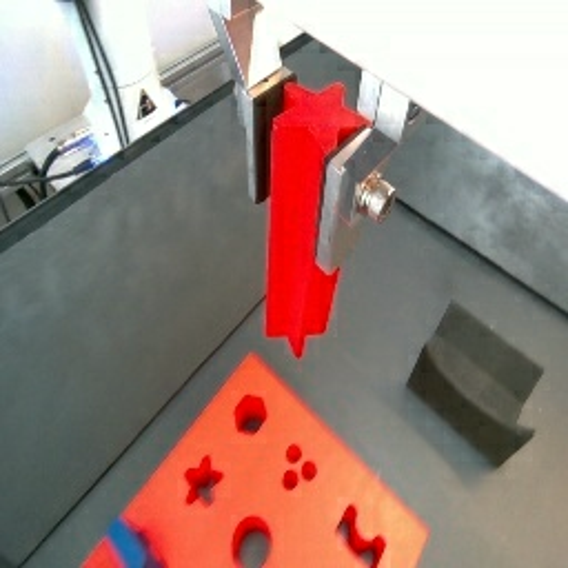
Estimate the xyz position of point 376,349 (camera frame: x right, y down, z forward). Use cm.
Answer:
(13.5, 6.5, 47.5)

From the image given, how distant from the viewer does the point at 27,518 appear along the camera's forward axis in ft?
1.173

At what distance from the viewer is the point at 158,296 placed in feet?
1.420

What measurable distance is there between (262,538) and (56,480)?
0.227 m

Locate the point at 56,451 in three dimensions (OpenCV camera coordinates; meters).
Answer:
(-0.239, 0.134, 0.372)

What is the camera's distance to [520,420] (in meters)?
0.424

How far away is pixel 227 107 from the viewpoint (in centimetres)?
48.5

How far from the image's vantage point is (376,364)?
0.464 meters

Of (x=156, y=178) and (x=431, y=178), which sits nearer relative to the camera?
(x=156, y=178)

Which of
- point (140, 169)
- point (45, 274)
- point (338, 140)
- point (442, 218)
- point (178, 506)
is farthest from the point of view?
point (442, 218)

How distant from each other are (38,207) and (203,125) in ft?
0.684

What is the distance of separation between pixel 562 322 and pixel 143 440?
583 millimetres

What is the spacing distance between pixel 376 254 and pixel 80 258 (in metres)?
0.417

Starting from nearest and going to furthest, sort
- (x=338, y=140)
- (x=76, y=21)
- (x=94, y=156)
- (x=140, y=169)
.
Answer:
(x=338, y=140) < (x=140, y=169) < (x=76, y=21) < (x=94, y=156)

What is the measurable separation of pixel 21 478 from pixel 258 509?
24.8 centimetres

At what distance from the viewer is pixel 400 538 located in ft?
1.054

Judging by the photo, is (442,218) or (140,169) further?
(442,218)

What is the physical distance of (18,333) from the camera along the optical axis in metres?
0.355

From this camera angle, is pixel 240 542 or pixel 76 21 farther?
pixel 76 21

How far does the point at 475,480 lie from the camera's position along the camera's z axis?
0.392 m

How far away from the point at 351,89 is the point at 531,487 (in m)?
0.501

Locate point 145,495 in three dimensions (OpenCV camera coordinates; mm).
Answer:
(-131, 156, 342)

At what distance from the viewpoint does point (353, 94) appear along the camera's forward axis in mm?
599
